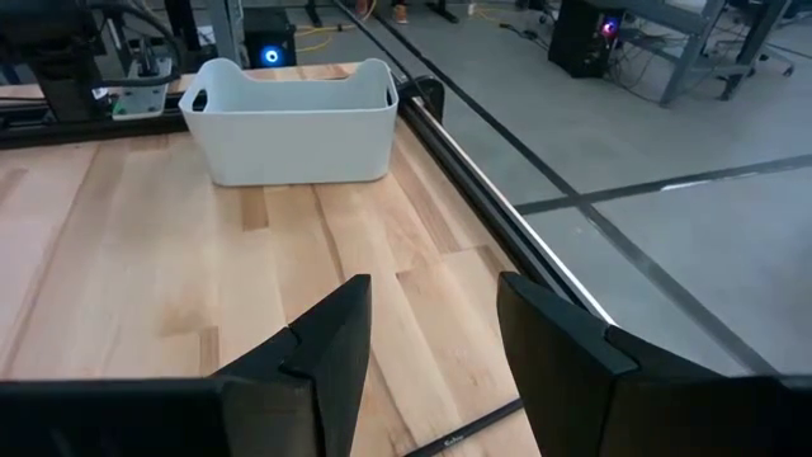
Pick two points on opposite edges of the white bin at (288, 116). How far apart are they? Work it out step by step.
Real size ≈ 18.4 cm
Edge pixels: (185, 122), (395, 122)
Size in the image = 395 - 185 = 210 px
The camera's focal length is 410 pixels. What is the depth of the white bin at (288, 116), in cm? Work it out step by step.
Distance = focal length × real size / size in the image = 410 × 18.4 / 210 = 35.9 cm
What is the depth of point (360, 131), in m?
0.383
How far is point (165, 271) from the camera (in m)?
0.320
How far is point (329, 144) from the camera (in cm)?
38.6
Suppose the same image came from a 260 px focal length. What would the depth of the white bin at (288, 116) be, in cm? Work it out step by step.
Distance = focal length × real size / size in the image = 260 × 18.4 / 210 = 22.8 cm
